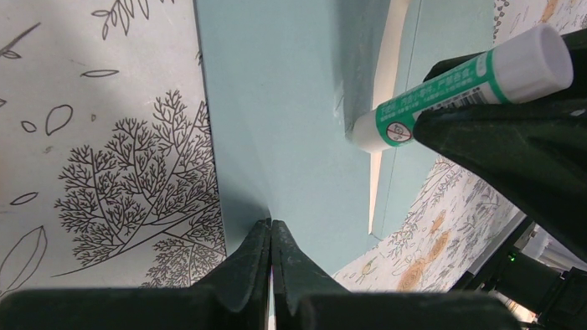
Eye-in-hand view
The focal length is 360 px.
[INFO] end effector advance needed to reach the glue stick at (521, 71): 0.2 inches
[INFO] the glue stick at (521, 71) horizontal side vs hand: right
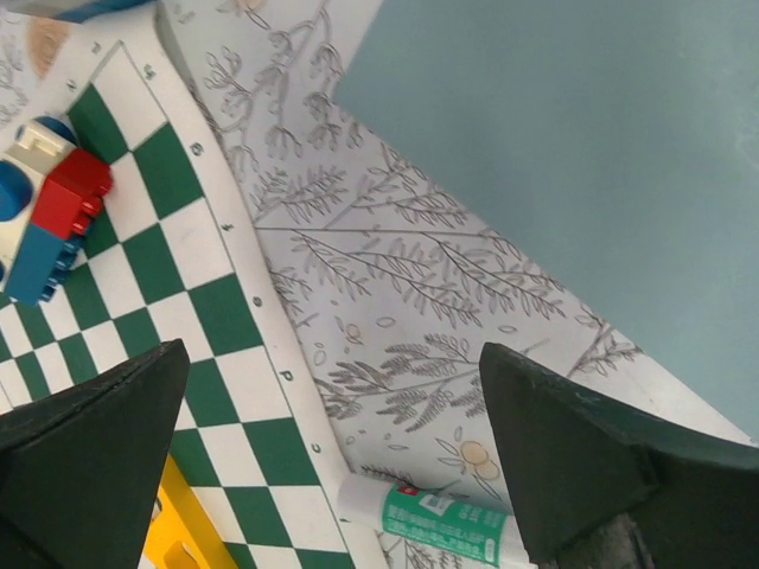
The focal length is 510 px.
[INFO] the glue stick at (433, 520) horizontal side vs hand: right
